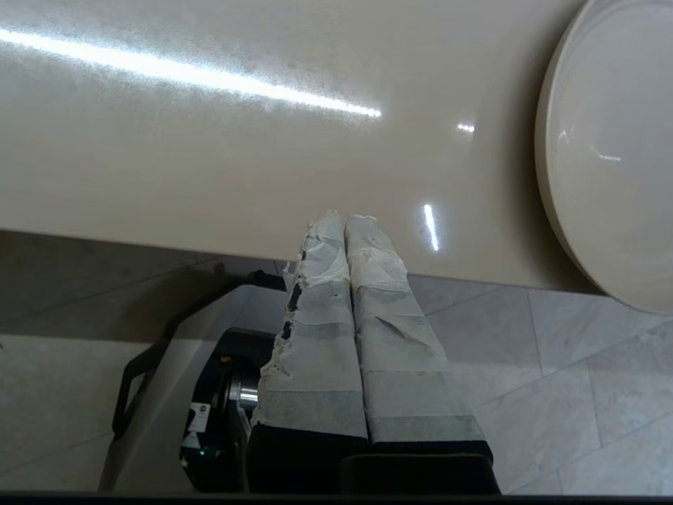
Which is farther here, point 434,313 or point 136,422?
point 434,313

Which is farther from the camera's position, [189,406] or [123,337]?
[123,337]

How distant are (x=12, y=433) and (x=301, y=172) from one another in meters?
1.12

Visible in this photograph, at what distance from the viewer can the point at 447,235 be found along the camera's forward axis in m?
0.25

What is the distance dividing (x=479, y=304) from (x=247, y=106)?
1.23 m

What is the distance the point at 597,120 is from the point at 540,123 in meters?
0.06

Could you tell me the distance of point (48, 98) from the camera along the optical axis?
178 mm

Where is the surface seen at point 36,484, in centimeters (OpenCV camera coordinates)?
(-68.6, 53.0, 97.9)

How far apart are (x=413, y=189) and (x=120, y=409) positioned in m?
0.86

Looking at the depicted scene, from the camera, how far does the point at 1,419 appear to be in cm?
94.8

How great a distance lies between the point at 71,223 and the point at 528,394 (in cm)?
147.9

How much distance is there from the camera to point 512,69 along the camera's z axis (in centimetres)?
25.1

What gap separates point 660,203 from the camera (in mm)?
296

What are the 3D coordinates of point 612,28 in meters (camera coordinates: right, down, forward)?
(0.157, -0.128, 0.270)

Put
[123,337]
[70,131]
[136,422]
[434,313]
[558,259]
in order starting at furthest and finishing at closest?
[434,313] → [123,337] → [136,422] → [558,259] → [70,131]

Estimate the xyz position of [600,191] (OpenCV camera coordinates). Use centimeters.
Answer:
(15.5, -3.6, 27.9)

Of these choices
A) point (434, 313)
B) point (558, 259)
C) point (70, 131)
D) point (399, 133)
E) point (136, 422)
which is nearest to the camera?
point (70, 131)

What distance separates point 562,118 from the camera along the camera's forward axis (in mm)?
264

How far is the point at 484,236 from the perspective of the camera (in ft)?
0.84

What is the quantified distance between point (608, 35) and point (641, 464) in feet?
5.87

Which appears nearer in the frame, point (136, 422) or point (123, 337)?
point (136, 422)

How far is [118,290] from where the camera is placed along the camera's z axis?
101.1 centimetres

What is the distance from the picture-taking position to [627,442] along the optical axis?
1.56 m
